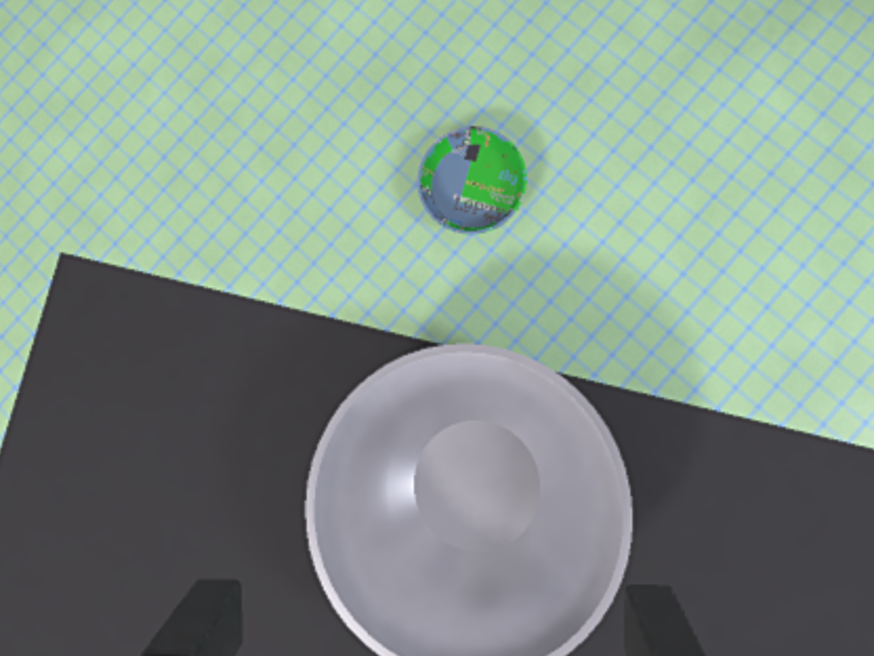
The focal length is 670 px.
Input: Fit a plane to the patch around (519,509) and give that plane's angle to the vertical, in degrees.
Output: 90°
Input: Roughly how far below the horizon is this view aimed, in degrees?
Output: 81°
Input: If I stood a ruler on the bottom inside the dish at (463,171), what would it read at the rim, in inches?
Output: 0.4 inches
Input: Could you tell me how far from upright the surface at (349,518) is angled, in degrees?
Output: 30°
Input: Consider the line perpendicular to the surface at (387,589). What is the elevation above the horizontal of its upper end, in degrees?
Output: 31°
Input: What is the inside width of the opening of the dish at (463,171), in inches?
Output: 2.0 inches
